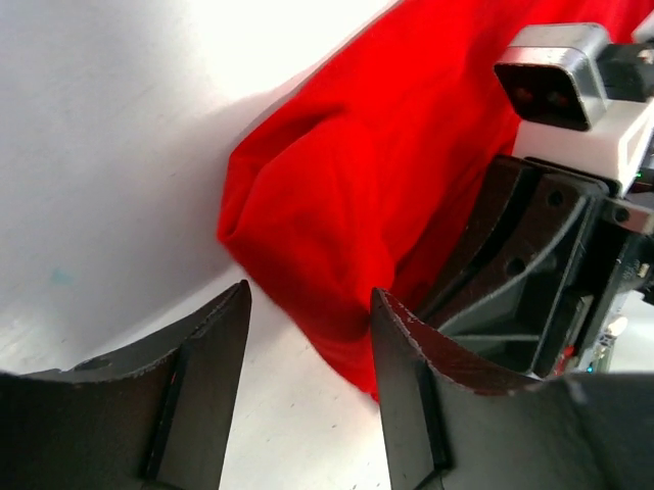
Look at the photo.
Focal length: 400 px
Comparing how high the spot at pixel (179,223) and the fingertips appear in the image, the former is higher.
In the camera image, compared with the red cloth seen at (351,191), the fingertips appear lower.
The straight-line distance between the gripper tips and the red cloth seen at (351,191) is 4.1 centimetres.
